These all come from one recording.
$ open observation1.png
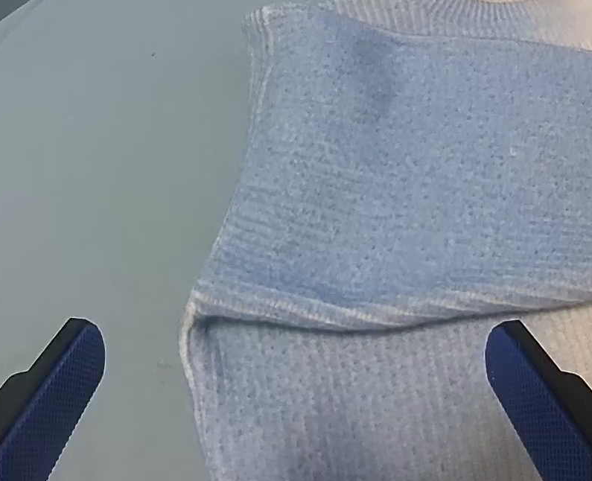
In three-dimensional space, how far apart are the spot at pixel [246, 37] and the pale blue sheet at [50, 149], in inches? 9.5 in
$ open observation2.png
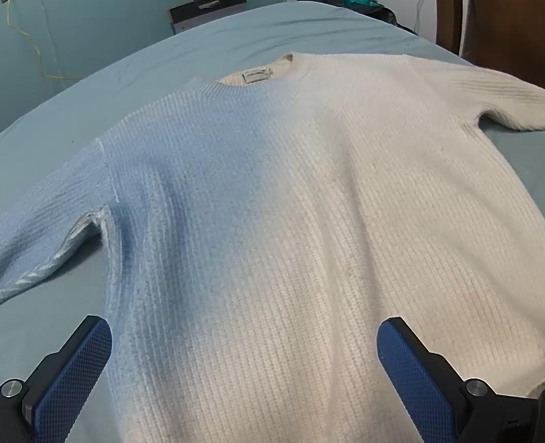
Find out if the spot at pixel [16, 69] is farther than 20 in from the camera Yes
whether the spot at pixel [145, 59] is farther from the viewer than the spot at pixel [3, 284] Yes
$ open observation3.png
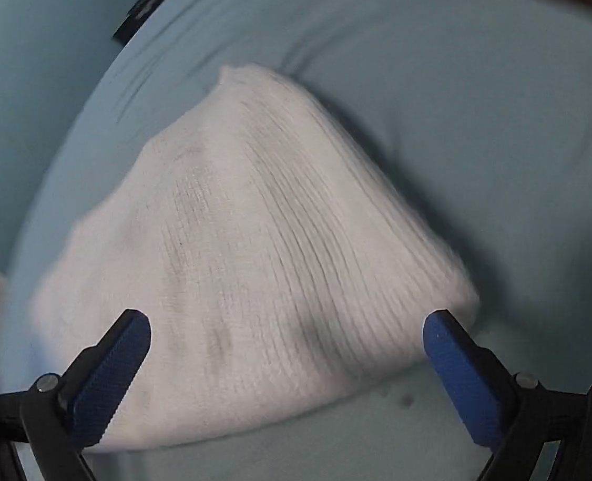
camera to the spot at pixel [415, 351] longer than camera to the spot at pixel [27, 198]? No
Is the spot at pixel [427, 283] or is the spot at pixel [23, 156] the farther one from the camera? The spot at pixel [23, 156]
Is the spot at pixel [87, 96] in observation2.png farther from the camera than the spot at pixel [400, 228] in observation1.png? Yes
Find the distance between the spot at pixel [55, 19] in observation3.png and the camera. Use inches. 39.2 in
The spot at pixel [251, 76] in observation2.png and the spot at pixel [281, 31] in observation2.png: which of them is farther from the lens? The spot at pixel [281, 31] in observation2.png
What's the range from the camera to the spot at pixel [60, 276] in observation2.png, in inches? 13.0 in
